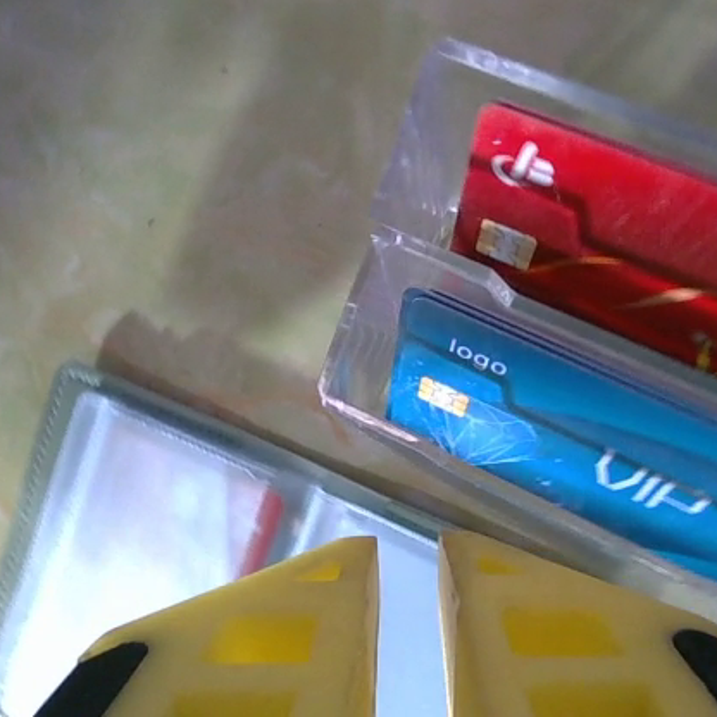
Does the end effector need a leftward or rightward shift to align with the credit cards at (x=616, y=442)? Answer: Right
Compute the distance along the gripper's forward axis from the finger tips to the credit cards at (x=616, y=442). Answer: About 1.3 in
